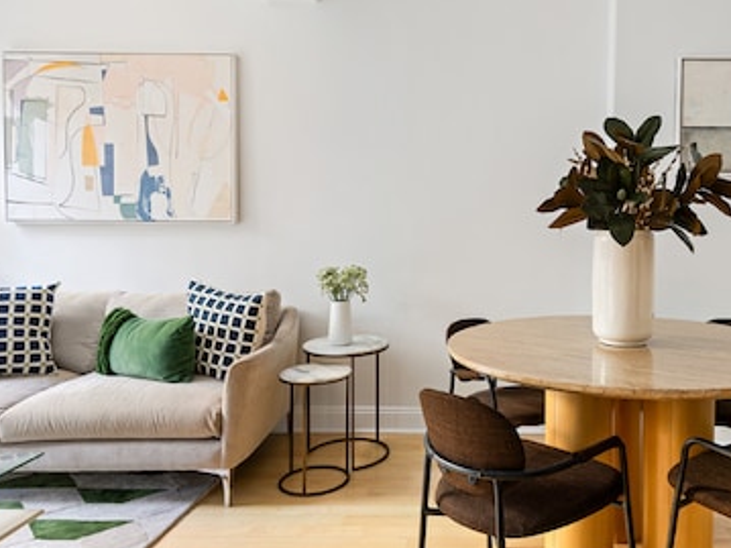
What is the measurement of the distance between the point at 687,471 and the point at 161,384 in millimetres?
2157

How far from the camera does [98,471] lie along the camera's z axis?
3001 mm

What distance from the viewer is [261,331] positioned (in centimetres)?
306

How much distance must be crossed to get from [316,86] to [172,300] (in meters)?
1.38

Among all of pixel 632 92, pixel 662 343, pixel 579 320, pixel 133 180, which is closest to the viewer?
pixel 662 343

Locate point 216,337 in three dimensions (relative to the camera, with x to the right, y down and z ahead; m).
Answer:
(-0.68, 0.29, 3.05)

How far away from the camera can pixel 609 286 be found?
196 cm

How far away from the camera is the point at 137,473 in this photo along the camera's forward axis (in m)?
3.15

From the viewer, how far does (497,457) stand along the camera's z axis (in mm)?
1550

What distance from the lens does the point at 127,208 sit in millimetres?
3555

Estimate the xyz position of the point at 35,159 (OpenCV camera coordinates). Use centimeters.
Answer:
(-178, -64, 360)

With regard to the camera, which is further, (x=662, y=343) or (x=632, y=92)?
(x=632, y=92)

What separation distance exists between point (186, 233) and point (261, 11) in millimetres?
1295

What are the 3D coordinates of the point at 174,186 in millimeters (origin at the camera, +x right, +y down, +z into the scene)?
(-1026, -489, 3510)

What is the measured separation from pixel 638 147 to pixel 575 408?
86cm

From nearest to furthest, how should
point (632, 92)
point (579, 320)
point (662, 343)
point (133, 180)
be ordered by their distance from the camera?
1. point (662, 343)
2. point (579, 320)
3. point (632, 92)
4. point (133, 180)

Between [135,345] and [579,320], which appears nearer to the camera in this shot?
[579,320]

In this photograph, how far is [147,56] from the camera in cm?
347

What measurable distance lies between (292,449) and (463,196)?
5.10 ft

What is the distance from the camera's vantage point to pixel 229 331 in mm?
3035

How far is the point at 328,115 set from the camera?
3406 mm

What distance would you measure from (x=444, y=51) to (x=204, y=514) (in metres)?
2.51

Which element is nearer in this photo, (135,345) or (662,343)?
(662,343)
